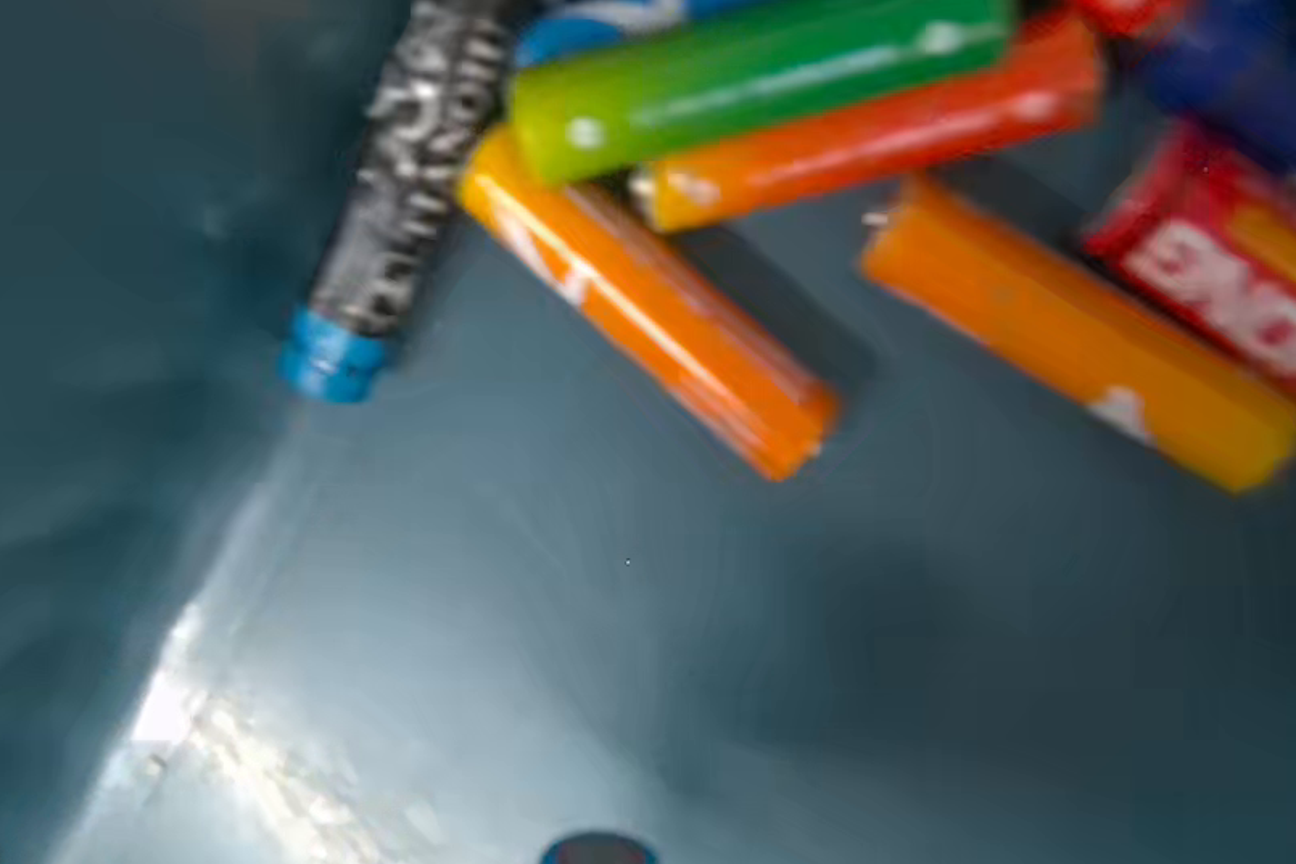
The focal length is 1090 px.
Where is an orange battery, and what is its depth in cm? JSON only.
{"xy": [570, 232], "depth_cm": 10.6}
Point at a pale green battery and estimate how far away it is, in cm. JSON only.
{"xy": [871, 37], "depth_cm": 9.5}
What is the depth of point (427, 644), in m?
0.124
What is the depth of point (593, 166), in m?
0.101
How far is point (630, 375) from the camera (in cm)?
11.7
